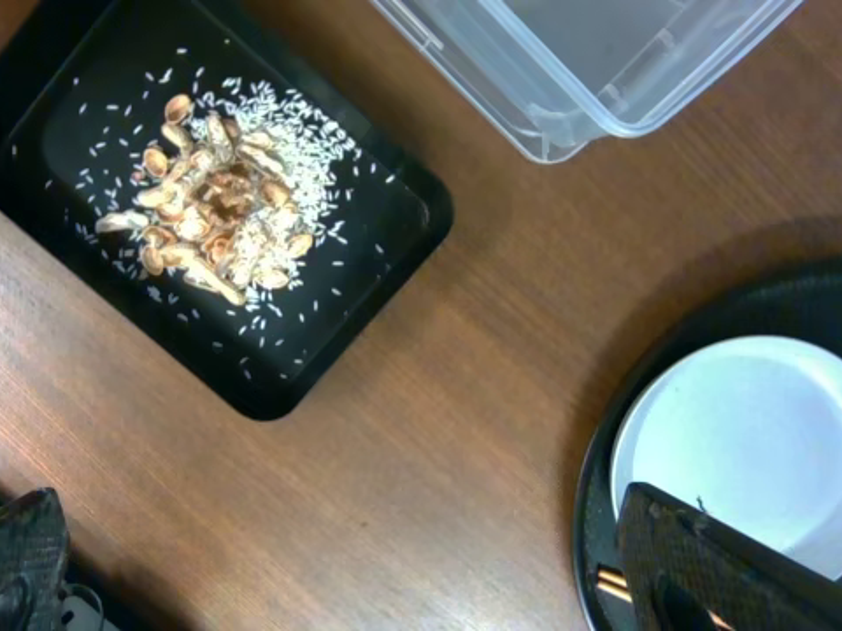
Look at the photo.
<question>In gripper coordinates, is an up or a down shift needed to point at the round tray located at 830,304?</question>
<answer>The gripper should go down.</answer>
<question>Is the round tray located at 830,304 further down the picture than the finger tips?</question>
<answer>No.</answer>
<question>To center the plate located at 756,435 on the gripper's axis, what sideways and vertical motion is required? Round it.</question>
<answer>Move the gripper 0.28 meters to the right and 0.17 meters down.</answer>
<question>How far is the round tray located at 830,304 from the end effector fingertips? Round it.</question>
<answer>0.43 meters away.</answer>
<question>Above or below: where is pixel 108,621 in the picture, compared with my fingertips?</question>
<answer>In the picture, pixel 108,621 is below the fingertips.</answer>
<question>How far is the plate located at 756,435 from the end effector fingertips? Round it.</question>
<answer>0.41 meters away.</answer>
